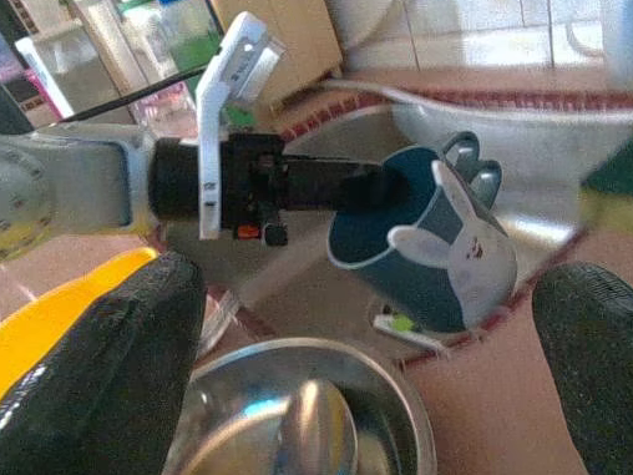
How much greater is the camera distance to pixel (414, 301) than to pixel (8, 202)? (in cm) Round it.
4 cm
How much greater is the camera distance to pixel (313, 94) than to pixel (614, 216)? (in cm) Round it.
44 cm
How much greater is the camera distance to pixel (518, 127) than to pixel (31, 339)? (in cm) Round it.
17 cm
